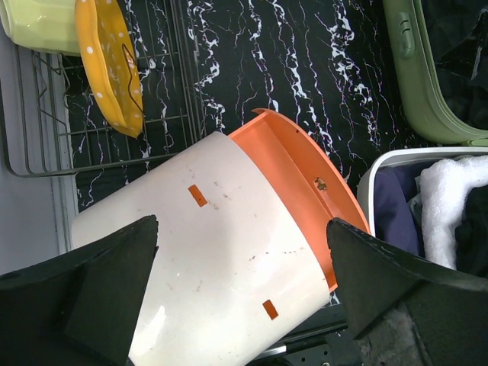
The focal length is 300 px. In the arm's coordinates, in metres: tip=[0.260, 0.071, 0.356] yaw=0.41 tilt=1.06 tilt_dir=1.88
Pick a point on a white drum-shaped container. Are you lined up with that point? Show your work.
White drum-shaped container: pixel (238, 277)
Going straight down, the gripper lands at: (220, 230)
Gap right in the picture ~ 0.015 m
Gap up in the picture ~ -0.037 m
Picture right, in the arm's axes = (cos(yaw), sin(yaw)) = (cos(0.41), sin(0.41)) = (0.917, 0.399)
Picture up, in the arm's axes = (-sin(yaw), cos(yaw)) = (-0.399, 0.917)
Move = gap right * picture right + gap up * picture up = 0.015 * (0.917, 0.399) + (-0.037) * (-0.399, 0.917) = (0.029, -0.028) m
New position = tip + move = (0.260, 0.071) + (0.029, -0.028) = (0.289, 0.043) m
Distance to move = sqrt(0.029**2 + (-0.028)**2) = 0.040 m
Lined up (within 0.02 m)? 0.040 >= 0.02, so no
